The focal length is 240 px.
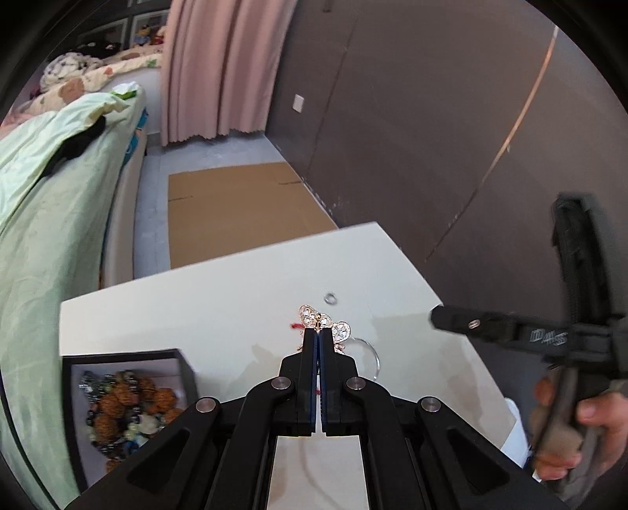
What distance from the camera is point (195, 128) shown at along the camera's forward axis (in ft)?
3.767

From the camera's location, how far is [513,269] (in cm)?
43.7

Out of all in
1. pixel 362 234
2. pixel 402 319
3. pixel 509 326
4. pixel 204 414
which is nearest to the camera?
pixel 204 414

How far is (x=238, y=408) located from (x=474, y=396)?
10.56 inches

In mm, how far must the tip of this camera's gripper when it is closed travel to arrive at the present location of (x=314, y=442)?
106

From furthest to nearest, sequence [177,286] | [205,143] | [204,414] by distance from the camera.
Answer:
1. [205,143]
2. [177,286]
3. [204,414]

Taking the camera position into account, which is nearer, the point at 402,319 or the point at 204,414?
the point at 204,414

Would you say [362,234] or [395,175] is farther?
[395,175]

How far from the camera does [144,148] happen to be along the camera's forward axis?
0.928m

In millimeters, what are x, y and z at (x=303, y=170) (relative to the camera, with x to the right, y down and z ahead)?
(-62, -525, 1160)

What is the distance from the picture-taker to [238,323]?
21.0 centimetres

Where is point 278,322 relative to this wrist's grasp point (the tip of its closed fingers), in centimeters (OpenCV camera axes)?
(-3.5, 1.2, 9.0)

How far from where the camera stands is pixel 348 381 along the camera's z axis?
0.263 feet

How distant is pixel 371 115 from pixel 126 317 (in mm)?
867

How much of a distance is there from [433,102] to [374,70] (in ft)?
0.953

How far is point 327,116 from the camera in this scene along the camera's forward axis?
88.6cm

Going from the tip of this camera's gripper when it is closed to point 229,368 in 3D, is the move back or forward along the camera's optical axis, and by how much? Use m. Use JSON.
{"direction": "forward", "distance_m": 0.052}

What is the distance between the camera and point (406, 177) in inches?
26.09

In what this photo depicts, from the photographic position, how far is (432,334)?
251 mm

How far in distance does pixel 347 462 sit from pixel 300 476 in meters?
0.041

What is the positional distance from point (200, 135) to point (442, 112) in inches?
58.46

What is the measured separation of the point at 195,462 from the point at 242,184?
117.4 cm

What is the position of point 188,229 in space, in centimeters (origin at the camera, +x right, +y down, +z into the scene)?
(-48.9, -16.7, 82.3)

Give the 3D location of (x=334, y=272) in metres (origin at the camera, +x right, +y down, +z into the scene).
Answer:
(0.021, 0.000, 0.274)

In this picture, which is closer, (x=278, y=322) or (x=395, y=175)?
(x=278, y=322)

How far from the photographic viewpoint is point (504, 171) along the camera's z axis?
0.394m

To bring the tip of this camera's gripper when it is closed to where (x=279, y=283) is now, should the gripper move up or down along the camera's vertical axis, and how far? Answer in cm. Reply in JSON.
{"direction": "up", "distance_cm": 2.3}
